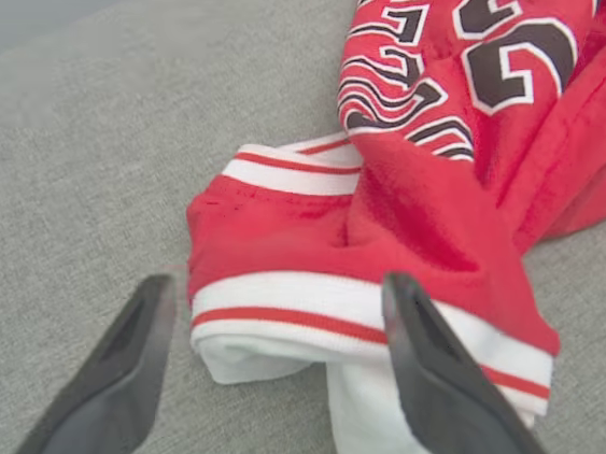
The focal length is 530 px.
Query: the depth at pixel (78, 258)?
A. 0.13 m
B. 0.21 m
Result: B.
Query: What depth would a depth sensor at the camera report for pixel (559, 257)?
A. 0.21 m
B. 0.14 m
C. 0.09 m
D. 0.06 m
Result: A.
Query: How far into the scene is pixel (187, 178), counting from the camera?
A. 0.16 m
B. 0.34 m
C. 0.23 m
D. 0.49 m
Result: C.
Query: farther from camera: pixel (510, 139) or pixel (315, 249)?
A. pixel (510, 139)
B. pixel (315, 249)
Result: A.
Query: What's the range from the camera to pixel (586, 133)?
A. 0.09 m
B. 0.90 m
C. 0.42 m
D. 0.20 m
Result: D.
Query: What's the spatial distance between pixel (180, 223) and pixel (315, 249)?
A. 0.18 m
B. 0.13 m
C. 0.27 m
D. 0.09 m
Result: D.
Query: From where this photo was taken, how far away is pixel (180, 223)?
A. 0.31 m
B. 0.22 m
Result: B.
